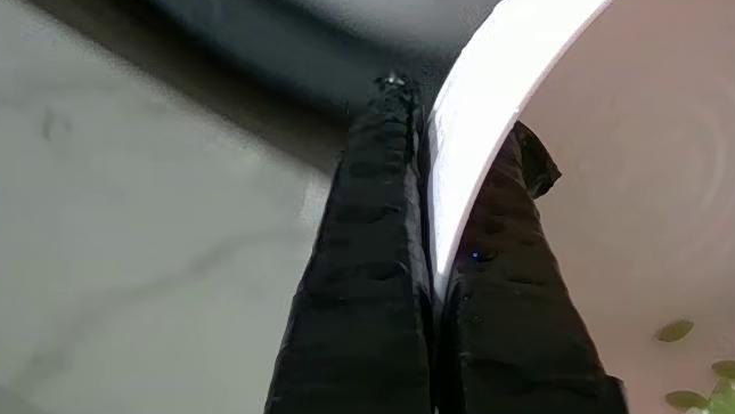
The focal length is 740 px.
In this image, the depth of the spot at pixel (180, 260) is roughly 46.0 cm.
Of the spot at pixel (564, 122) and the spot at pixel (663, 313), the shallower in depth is the spot at pixel (564, 122).
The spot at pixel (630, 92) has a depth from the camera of 16.4 cm.
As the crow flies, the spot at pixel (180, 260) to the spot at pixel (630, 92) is 34.9 cm.
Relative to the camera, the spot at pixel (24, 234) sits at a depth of 44.9 cm.
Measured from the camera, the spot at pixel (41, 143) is 41.7 cm away.
